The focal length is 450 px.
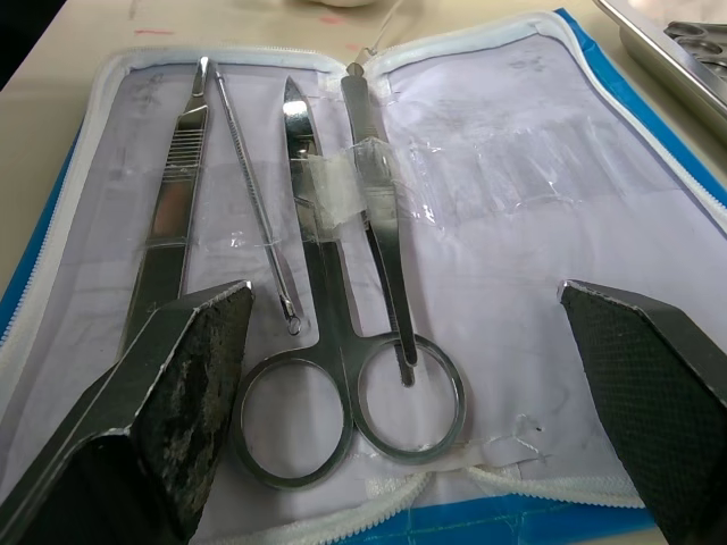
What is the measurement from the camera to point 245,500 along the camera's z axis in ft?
0.257

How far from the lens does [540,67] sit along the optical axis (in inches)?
6.09

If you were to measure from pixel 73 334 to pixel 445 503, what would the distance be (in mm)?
82

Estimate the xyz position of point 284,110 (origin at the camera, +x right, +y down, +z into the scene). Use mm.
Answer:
(-24, -49, 138)

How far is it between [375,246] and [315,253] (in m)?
0.015

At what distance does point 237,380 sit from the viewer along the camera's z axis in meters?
0.089

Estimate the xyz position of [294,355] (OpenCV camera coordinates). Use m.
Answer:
(-0.014, 0.019, 0.094)

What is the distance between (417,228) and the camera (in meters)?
0.112

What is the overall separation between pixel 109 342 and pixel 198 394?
36 millimetres

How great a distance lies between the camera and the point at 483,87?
0.488 ft

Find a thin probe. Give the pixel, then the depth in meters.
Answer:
(256, 204), 0.115 meters

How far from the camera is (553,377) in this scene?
92 mm

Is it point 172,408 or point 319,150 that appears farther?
point 319,150

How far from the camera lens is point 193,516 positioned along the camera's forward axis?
0.066 m

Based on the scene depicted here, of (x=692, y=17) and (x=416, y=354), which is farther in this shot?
(x=692, y=17)

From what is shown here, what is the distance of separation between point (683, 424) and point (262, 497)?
68 mm

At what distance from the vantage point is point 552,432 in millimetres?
86

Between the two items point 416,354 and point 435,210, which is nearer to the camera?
point 416,354
